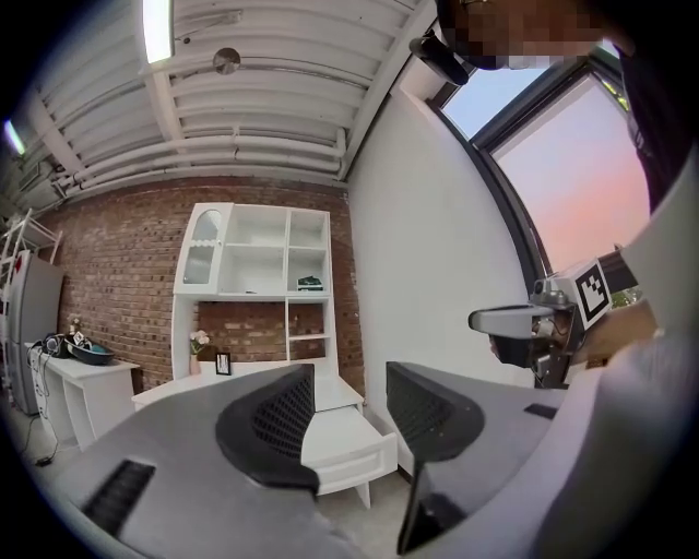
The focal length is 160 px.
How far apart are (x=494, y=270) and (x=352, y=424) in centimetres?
83.9

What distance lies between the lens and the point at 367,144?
1439 mm

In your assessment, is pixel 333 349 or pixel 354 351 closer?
pixel 333 349

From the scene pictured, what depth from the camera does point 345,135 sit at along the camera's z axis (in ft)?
4.82

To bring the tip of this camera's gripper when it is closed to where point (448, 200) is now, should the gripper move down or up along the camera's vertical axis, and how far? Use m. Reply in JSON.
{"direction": "up", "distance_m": 0.449}

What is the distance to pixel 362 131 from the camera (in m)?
1.27

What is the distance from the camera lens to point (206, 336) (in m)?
0.89

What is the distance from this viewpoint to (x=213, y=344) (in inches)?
38.29

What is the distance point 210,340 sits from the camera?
3.189 feet

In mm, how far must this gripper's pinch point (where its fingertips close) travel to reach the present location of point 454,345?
795

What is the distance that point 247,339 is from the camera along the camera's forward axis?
1079mm

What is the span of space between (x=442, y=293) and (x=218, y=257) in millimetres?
1308

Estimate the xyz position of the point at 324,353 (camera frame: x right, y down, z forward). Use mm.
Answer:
(-209, 625, 1250)

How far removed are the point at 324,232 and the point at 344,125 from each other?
123.8cm

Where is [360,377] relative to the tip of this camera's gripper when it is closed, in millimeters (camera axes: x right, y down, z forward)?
(80, 824, 1182)

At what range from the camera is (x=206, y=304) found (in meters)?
1.03

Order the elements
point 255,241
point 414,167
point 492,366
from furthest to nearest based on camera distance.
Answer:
point 255,241 > point 414,167 > point 492,366

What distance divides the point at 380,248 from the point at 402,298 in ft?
1.41

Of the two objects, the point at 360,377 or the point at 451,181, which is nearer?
the point at 451,181

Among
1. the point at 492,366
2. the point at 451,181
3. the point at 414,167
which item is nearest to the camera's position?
the point at 492,366

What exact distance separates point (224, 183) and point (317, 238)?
3.907 feet

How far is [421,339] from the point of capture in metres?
0.85

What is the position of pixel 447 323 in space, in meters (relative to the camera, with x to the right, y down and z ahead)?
(0.474, 0.234, 0.724)

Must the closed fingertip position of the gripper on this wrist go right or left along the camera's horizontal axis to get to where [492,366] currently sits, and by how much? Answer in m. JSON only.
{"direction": "right", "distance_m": 0.580}

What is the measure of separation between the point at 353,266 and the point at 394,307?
2.098 feet

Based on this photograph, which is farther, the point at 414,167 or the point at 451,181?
the point at 414,167

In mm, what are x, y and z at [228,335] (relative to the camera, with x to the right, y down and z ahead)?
(-920, 450, 1034)
